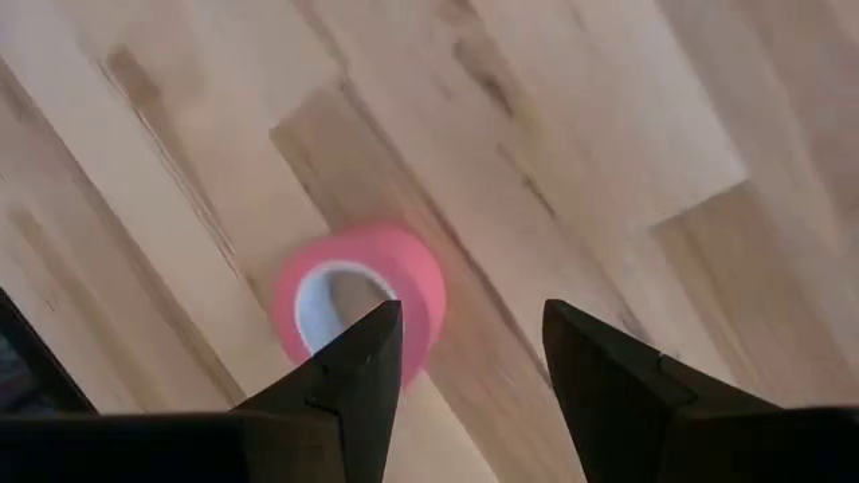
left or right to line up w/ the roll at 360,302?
Measured against the claw, the roll at 360,302 lies left.
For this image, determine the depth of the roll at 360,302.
From the lens, the roll at 360,302 is about 6.8 inches away.
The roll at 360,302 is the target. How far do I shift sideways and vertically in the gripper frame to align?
The alignment correction needed for the roll at 360,302 in gripper coordinates is 1.6 inches left and 1.1 inches down.
